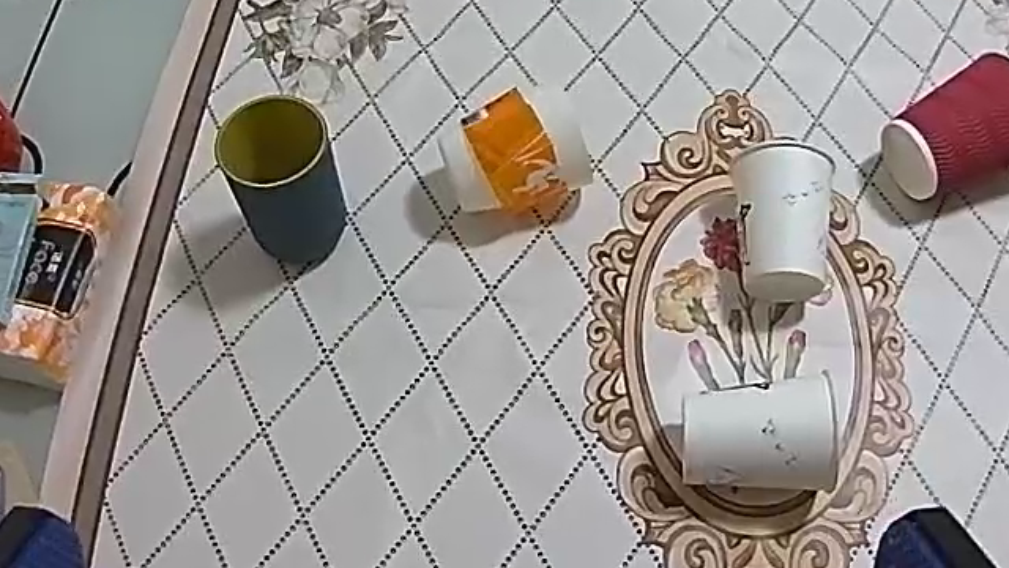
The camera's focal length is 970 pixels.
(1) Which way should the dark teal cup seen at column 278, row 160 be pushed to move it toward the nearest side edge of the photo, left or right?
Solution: Left.
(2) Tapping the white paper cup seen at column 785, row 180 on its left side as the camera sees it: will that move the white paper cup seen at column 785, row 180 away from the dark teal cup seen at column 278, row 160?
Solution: Yes.
